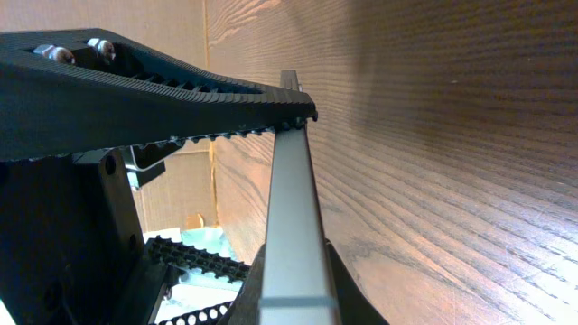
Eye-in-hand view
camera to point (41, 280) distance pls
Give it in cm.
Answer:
~7.8cm
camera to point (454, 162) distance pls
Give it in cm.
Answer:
~13.7cm
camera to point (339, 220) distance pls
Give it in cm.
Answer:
~23.5cm
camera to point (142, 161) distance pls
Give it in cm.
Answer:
~14.9cm
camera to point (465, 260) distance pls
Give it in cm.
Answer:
~13.7cm
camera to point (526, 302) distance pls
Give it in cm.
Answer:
~11.5cm
